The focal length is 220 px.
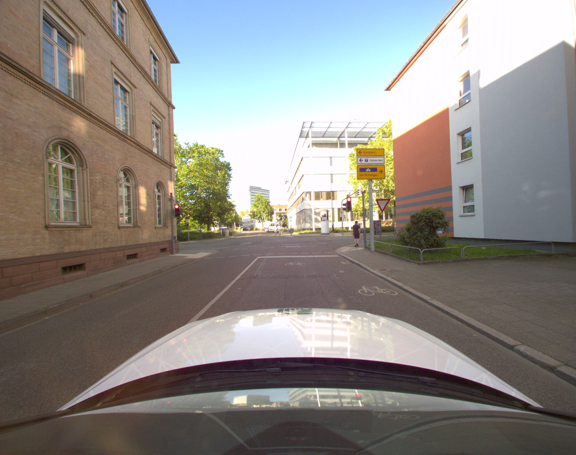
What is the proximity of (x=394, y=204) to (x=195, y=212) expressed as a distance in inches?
1513

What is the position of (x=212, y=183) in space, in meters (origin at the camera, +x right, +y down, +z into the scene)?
(-12.04, -6.40, 32.69)

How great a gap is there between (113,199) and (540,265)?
49.6 feet

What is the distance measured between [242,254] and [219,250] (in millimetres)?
4683

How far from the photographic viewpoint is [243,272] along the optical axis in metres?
7.53

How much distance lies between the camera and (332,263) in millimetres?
9137

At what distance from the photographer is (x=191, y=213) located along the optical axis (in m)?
37.6

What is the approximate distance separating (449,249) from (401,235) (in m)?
2.94

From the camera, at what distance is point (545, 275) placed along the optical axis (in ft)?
17.0

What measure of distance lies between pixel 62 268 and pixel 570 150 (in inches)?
665

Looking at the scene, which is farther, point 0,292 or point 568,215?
point 568,215

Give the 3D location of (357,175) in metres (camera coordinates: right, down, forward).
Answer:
(3.27, -2.50, 10.84)

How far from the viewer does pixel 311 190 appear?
4727cm

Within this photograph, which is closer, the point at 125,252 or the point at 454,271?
the point at 454,271

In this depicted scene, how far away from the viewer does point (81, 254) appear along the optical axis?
24.2 ft

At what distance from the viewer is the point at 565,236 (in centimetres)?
734

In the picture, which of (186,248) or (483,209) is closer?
(483,209)

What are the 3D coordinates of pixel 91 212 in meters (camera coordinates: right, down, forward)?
(-7.43, -0.50, 7.97)

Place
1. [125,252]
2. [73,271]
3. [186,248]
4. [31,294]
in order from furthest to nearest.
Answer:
[186,248] > [125,252] > [73,271] > [31,294]

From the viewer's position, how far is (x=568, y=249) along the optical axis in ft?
24.4

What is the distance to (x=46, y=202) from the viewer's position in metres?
6.39

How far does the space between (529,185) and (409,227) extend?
450cm

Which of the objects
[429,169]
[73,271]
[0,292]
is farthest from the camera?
[429,169]
